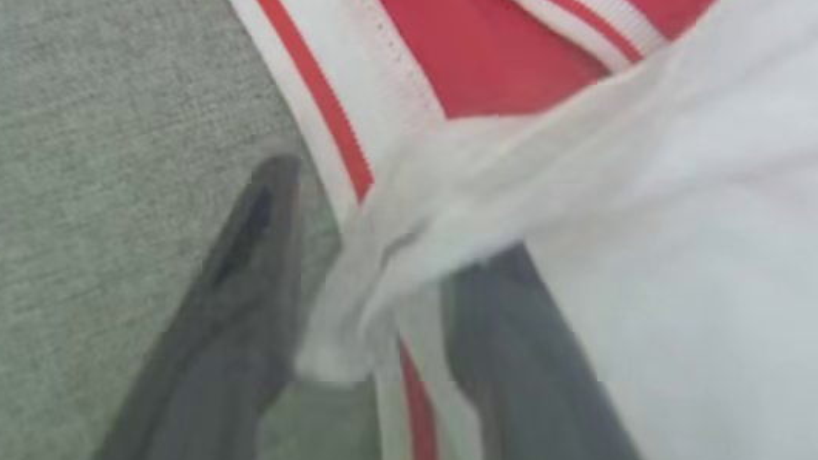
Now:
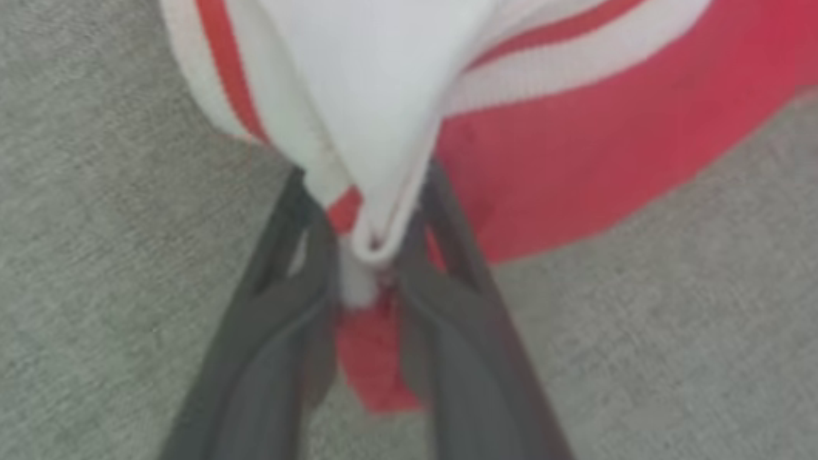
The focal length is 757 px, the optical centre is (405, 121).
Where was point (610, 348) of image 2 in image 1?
out of view
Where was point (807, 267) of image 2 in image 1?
out of view
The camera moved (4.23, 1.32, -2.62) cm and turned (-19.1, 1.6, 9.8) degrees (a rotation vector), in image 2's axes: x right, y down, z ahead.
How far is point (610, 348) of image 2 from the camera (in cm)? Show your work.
In image 1: out of view, so can't triangulate
Depth ≈ 16.0 cm
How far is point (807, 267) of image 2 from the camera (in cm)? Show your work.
In image 1: out of view, so can't triangulate
Depth ≈ 16.8 cm
